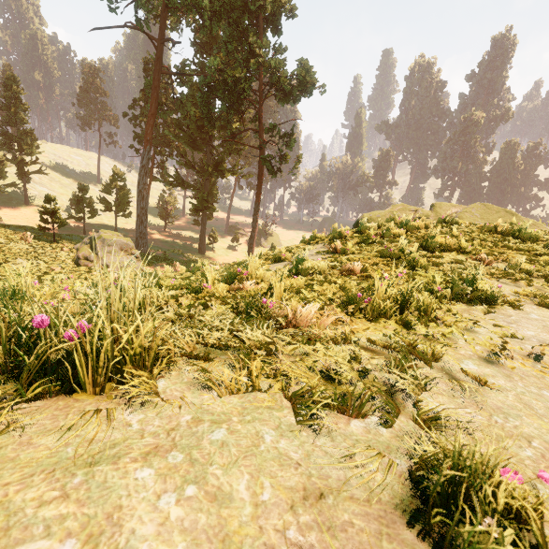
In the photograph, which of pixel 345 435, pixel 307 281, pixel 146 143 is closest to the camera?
pixel 345 435

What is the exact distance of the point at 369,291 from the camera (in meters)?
2.99

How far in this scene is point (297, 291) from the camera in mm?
3780

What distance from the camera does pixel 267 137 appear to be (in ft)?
215

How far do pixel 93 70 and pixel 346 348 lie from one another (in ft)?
272

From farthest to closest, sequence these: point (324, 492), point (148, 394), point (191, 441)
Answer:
point (148, 394) > point (191, 441) > point (324, 492)

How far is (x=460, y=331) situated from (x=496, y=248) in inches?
234

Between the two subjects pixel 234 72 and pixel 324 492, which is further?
pixel 234 72

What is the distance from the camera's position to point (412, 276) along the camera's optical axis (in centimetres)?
484

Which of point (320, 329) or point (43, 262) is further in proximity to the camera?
point (43, 262)

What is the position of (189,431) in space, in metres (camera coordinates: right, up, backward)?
(-0.28, -0.51, -0.96)

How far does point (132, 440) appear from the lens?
878 millimetres

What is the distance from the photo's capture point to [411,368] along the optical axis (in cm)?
183

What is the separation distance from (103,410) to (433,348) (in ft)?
7.23

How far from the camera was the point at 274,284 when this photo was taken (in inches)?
101

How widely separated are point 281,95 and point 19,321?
106 feet

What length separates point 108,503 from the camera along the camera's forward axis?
66 centimetres

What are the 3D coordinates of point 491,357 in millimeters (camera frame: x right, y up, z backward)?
(1653, -636, -2290)

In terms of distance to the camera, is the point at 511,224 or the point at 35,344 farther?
the point at 511,224

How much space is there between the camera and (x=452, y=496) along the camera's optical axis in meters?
0.82

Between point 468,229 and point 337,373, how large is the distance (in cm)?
897

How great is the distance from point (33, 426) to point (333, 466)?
917mm

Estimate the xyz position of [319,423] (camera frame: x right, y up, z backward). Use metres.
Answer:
(0.17, -0.57, -1.13)
